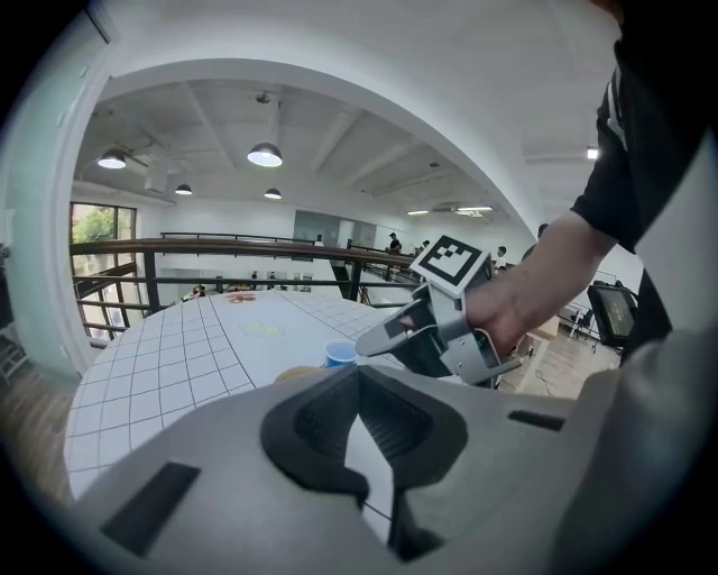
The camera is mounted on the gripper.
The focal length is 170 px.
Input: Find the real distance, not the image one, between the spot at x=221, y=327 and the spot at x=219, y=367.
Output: Approximately 18.6cm
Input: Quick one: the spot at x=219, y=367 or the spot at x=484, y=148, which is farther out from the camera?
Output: The spot at x=484, y=148
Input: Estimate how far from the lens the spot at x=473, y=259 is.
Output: Approximately 14.9cm
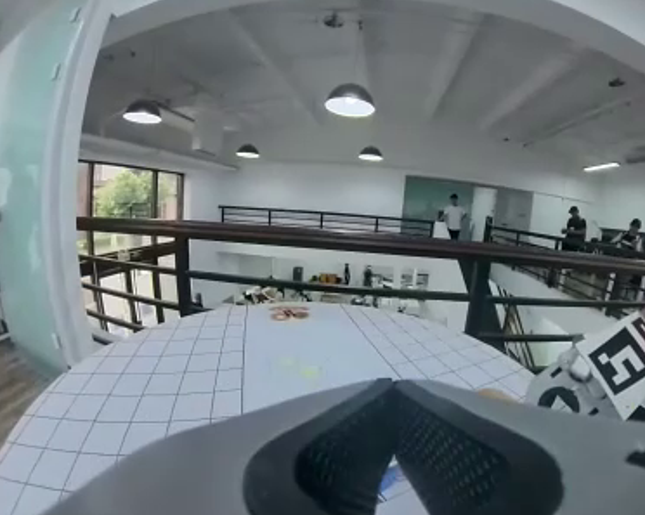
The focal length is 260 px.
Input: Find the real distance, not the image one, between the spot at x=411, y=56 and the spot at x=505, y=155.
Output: Approximately 330.1cm
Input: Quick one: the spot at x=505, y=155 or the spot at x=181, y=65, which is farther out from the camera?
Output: The spot at x=505, y=155
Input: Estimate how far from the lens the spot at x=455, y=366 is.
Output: Approximately 47.9cm
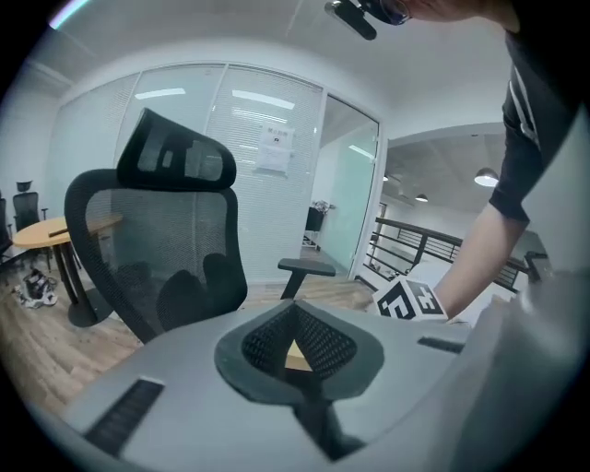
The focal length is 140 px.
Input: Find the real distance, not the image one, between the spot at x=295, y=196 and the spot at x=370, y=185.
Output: Approximately 109.7cm
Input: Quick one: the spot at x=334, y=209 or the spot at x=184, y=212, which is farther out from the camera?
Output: The spot at x=334, y=209
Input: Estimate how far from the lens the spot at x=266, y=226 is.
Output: Approximately 140.2cm
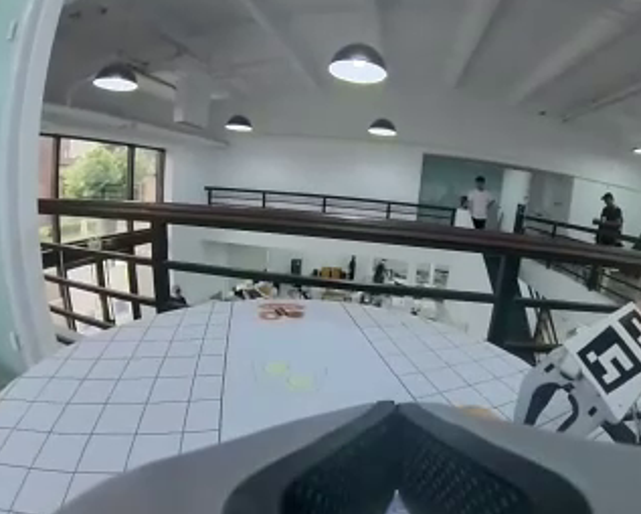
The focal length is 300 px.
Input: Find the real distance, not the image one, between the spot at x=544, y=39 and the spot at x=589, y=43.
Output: Approximately 58.0cm
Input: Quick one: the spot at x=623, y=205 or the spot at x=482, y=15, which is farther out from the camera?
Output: The spot at x=623, y=205
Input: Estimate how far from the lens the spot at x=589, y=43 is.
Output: Approximately 229.9cm
